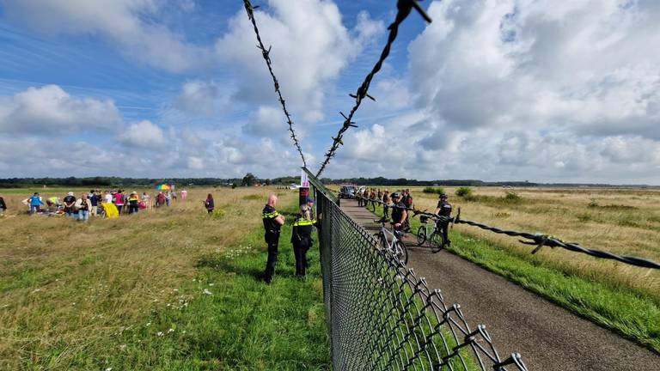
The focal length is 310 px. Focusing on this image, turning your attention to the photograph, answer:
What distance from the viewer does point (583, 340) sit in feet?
16.5

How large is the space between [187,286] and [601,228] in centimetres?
2297

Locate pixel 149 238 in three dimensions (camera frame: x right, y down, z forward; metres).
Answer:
(-7.25, 2.13, 12.40)

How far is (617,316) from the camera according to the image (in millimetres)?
5598

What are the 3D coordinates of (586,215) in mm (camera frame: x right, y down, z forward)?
(20221, 2405, 24281)

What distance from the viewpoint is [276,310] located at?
18.6ft

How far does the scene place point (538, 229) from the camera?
17172 millimetres

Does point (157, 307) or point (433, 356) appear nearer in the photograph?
point (433, 356)

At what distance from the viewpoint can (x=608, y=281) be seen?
7.57 metres

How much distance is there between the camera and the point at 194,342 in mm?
4629

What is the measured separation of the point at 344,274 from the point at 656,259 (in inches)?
559

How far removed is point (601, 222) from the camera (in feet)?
71.5

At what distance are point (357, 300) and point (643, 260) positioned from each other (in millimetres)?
1882

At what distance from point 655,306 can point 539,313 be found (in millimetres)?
2418

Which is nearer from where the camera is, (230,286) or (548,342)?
(548,342)

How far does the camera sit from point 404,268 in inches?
68.1

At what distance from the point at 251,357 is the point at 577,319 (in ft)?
19.5

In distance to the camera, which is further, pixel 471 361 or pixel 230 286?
pixel 230 286

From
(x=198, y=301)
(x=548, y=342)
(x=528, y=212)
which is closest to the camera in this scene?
(x=548, y=342)

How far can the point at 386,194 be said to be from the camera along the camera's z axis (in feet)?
60.0

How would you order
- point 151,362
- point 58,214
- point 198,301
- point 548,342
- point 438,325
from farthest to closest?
point 58,214 > point 198,301 > point 548,342 > point 151,362 > point 438,325

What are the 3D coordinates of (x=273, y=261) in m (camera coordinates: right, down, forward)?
(-1.31, 1.77, 7.17)

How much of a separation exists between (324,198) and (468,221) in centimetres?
319
